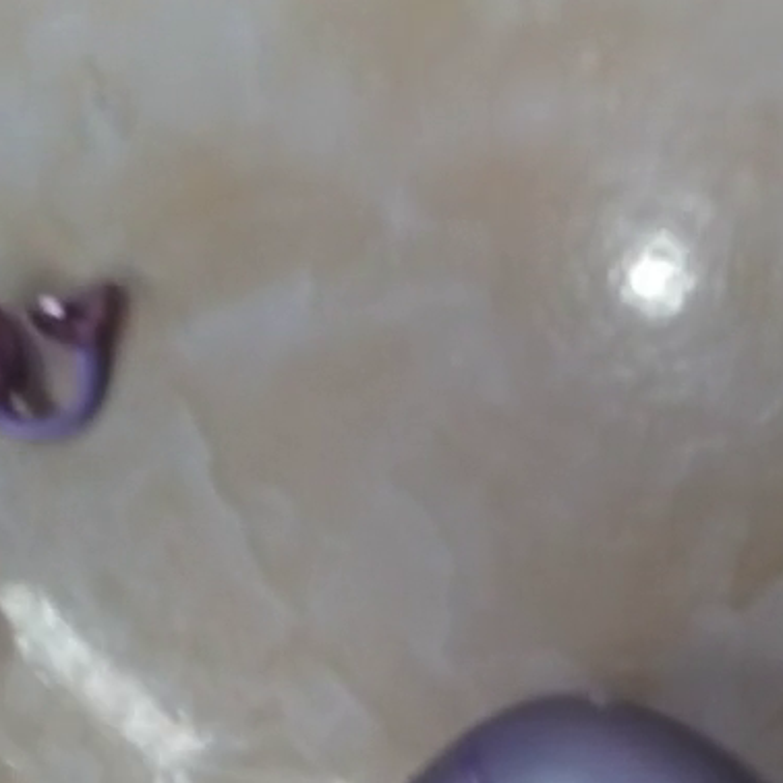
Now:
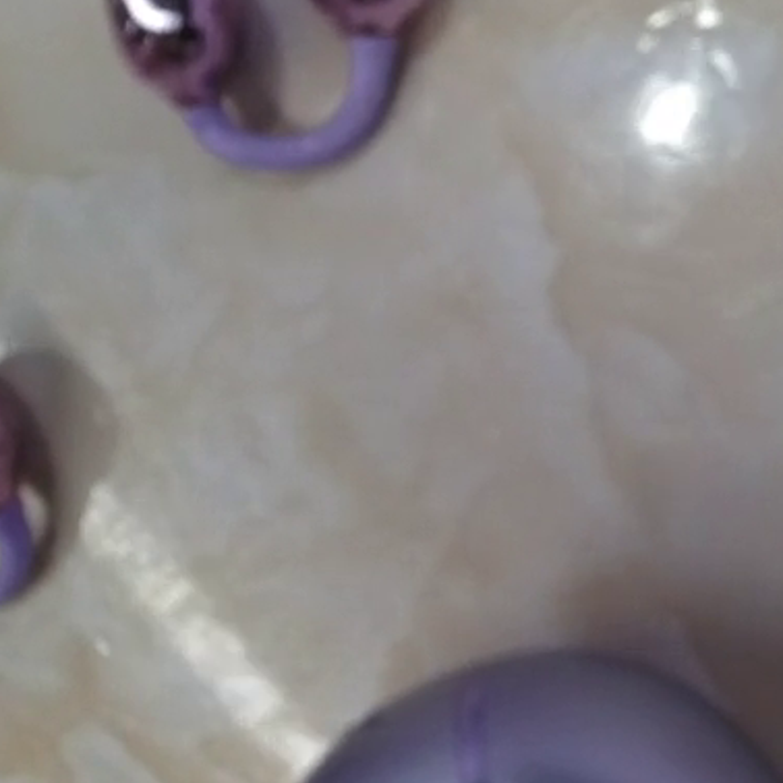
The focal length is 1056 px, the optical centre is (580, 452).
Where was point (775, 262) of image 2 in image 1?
[334, 418]
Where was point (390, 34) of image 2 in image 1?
[90, 343]
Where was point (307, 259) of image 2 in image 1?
[80, 488]
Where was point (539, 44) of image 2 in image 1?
[180, 322]
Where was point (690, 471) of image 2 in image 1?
[313, 565]
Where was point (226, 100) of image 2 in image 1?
[18, 402]
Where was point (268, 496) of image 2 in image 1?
[85, 641]
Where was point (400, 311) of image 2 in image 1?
[135, 507]
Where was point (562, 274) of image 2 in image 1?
[217, 461]
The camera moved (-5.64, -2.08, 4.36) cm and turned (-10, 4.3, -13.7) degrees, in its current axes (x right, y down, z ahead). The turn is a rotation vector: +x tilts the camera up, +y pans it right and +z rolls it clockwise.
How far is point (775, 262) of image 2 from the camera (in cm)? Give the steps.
Match in image 1: (334, 418)
Lens distortion: small
With the camera's turn undone = (334, 418) rotated by (10, -4.3, 13.7) degrees = (280, 159)
Shift in x = 280 − 775 = -495 px
Pixels from centre = 280 − 580 = -300 px
Depth = (focal length × move right − pixels from centre × move ahead) ÷ shift = (1056 × (-5.64) − (-300) × 4.36) ÷ (-495) = (-5955.84 − (-1308)) ÷ (-495) = -4647.84 ÷ (-495) = 9.4 cm
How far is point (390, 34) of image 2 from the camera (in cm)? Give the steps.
Match in image 1: (90, 343)
Lens distortion: too large to triangulate
Estimated depth ≈ 9.2 cm
